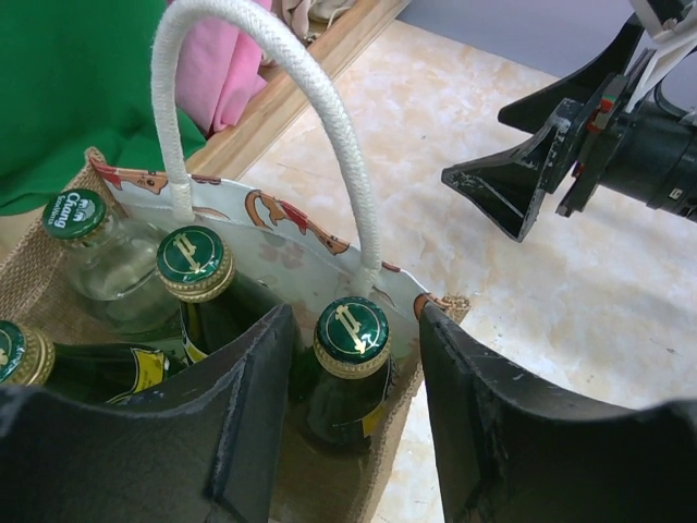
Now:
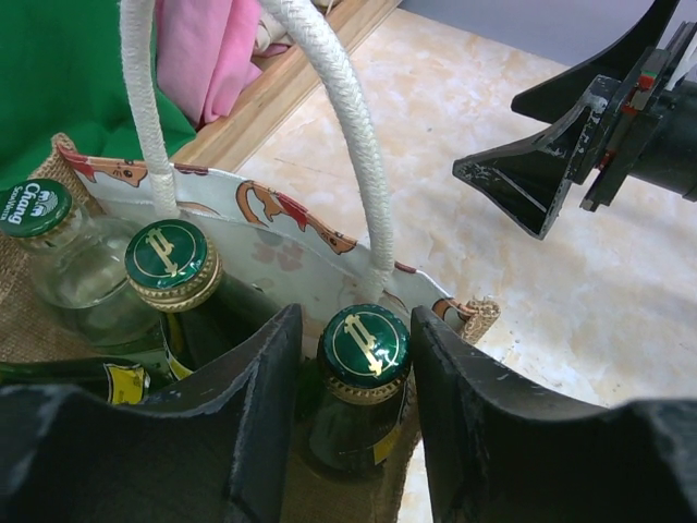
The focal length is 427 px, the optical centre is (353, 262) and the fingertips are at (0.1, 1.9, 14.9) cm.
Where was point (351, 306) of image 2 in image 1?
[342, 298]
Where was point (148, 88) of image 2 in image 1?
[172, 112]
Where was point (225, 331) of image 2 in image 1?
[236, 321]
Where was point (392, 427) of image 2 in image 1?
[378, 403]
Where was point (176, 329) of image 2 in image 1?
[195, 318]
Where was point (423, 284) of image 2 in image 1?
[406, 281]
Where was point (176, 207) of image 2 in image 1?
[192, 212]
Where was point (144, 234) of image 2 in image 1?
[171, 238]
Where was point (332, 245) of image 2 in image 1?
[329, 247]
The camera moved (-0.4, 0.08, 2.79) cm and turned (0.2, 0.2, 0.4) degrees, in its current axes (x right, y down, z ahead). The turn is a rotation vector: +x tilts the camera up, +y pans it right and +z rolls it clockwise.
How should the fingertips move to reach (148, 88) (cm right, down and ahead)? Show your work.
Match in image 1: (172, 112)
Lens distortion: small
Without the rotation = (172, 112) rotated by (-0.2, -0.2, -0.4) degrees = (169, 115)
Disparity in y = 115 − 88 = 27 px
Pixels from centre = 115 − 262 = -147 px
Depth = (focal length × move down − pixels from centre × move ahead) / disparity = (427 × 0.08 − (-147) × 2.79) / 27 = (34.16 − (-410.13)) / 27 = 444.29 / 27 = 16.5 cm
Right of the camera = (x − centre x) × depth / focal length = (148 − 353) × 16.5 / 427 = -7.9 cm
Down from the camera = (y − centre y) × depth / focal length = (88 − 262) × 16.5 / 427 = -6.7 cm
Offset = (right, down, depth) − fingertips = (-7.9, -6.7, 16.5) − (0.1, 1.9, 14.9) = (-8.0, -8.6, 1.6) cm
Is that point where the fingertips would close? no
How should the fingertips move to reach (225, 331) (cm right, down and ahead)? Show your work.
Match in image 1: (236, 321)
Lens distortion: small, but the point shifts too little to triangulate reliably
Depth ≈ 17.4 cm
Right of the camera = (x − centre x) × depth / focal length = (225 − 353) × 17.4 / 427 = -5.2 cm
Down from the camera = (y − centre y) × depth / focal length = (331 − 262) × 17.4 / 427 = 2.8 cm
Offset = (right, down, depth) − fingertips = (-5.2, 2.8, 17.4) − (0.1, 1.9, 14.9) = (-5.3, 0.9, 2.5) cm
Is that point where the fingertips would close? no
